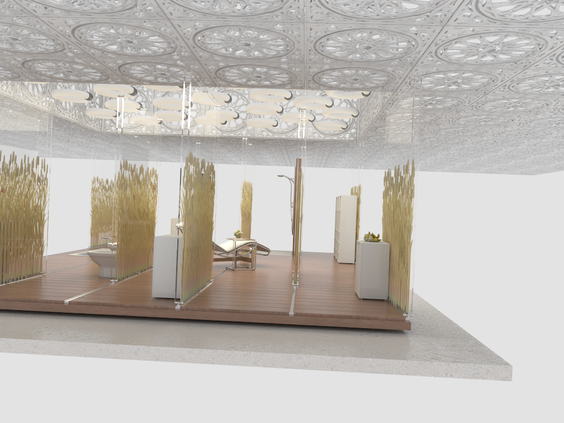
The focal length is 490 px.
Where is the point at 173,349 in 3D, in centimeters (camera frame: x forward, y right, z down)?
(438, -97, 124)

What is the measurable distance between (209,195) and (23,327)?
277 cm

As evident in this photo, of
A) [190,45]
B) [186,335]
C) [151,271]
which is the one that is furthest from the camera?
[151,271]

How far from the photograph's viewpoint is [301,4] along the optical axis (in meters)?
3.99

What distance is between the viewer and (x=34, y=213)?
272 inches

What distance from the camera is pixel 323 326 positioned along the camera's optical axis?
17.8 feet

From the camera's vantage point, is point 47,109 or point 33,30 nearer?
point 33,30

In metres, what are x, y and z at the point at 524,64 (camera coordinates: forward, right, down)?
(5.32, 2.63, -1.60)

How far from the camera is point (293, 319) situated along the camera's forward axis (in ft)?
17.2

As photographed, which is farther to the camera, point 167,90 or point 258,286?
point 167,90

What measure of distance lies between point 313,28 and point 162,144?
9862 millimetres

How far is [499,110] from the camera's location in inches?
301

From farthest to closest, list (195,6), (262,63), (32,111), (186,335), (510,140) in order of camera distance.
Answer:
(510,140) → (32,111) → (262,63) → (186,335) → (195,6)

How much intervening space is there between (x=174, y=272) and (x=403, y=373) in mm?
2832

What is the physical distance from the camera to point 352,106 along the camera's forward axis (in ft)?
38.1

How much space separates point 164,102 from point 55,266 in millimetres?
3483

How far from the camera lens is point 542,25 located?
4.22 metres

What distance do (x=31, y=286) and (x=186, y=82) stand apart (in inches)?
130

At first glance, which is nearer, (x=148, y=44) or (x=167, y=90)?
(x=148, y=44)

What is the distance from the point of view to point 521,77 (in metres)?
5.84

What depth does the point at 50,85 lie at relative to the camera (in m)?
9.43

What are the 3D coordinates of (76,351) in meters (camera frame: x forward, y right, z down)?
(4.42, -1.86, 1.27)

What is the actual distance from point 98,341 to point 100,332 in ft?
1.04
